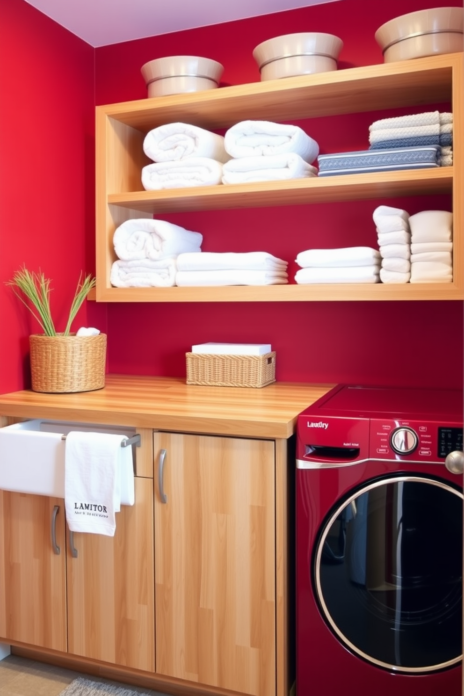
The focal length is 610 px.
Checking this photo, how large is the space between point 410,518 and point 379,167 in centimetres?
108

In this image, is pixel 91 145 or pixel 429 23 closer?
pixel 429 23

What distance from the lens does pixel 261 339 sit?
2477mm

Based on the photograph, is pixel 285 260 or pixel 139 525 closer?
pixel 139 525

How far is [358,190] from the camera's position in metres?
2.09

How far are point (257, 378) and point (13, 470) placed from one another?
0.89 m

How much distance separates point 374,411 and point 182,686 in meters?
1.07

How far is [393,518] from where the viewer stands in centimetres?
165

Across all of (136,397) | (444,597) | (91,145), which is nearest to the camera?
(444,597)

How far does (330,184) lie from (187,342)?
0.93 metres

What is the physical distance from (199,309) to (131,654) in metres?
1.31

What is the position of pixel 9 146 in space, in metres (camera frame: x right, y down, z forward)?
(-0.80, -0.72, 2.18)

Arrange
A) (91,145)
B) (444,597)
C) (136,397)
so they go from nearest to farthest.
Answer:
(444,597) → (136,397) → (91,145)

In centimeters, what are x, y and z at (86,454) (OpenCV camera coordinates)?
(-43, 31, 180)

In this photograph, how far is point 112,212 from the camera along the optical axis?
2.37 m

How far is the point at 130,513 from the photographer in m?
1.87

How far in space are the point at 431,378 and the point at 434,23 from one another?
3.85ft

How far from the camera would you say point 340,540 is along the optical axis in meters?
1.69

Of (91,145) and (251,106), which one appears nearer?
(251,106)

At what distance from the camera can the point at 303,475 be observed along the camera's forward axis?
171cm

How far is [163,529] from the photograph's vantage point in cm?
183

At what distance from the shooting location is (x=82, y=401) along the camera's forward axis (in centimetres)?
203

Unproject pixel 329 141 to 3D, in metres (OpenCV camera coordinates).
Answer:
(0.37, -0.79, 2.33)
